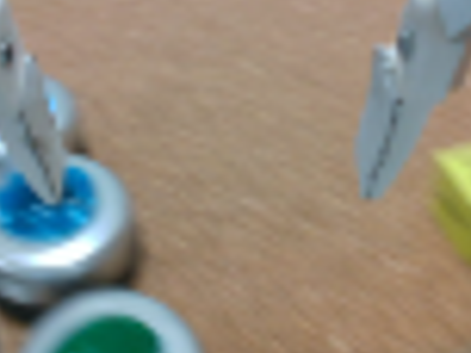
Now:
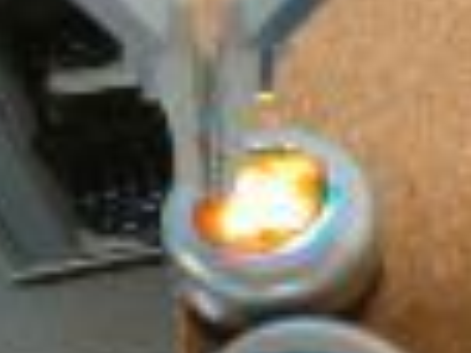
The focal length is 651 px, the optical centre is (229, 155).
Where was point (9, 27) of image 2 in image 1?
out of view
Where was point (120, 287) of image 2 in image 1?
out of view
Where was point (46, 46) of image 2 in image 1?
out of view
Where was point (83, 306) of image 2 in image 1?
out of view
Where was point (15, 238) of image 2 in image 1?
out of view
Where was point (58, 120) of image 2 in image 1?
out of view
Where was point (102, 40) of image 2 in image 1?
out of view
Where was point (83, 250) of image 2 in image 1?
out of view
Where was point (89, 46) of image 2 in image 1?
out of view
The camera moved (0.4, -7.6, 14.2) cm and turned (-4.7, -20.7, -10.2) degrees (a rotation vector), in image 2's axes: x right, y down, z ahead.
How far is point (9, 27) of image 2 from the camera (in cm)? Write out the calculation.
Match in image 1: out of view, so can't triangulate
Depth ≈ 148.6 cm
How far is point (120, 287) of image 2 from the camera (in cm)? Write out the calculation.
Match in image 1: out of view, so can't triangulate
Depth ≈ 173.4 cm
